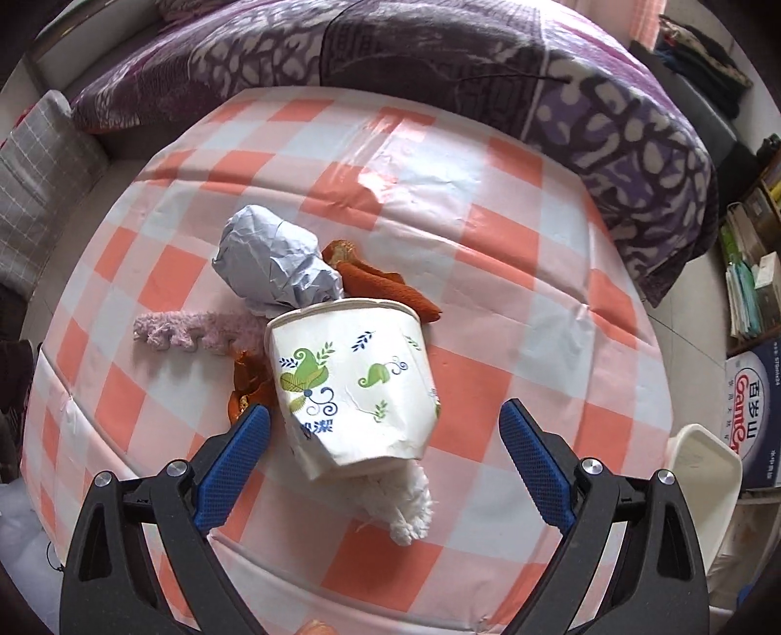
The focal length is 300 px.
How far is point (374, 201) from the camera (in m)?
0.198
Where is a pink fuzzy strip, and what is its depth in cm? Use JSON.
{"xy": [180, 329], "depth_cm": 16.9}
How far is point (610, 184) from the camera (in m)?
0.244
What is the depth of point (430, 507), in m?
0.145
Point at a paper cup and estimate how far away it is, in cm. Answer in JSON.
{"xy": [359, 404], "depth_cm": 11.5}
